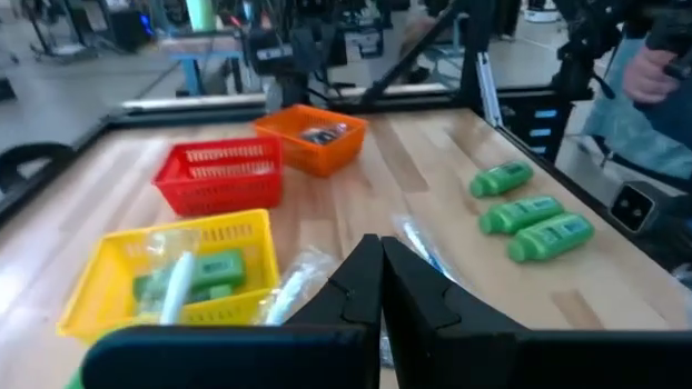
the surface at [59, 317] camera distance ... 33 centimeters.
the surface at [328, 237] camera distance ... 41 centimeters.
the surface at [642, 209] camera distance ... 37 centimeters.
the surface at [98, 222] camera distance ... 45 centimeters.
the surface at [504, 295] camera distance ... 33 centimeters.
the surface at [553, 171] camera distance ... 52 centimeters.
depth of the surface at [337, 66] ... 50 centimeters.
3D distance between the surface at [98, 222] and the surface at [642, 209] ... 63 centimeters.
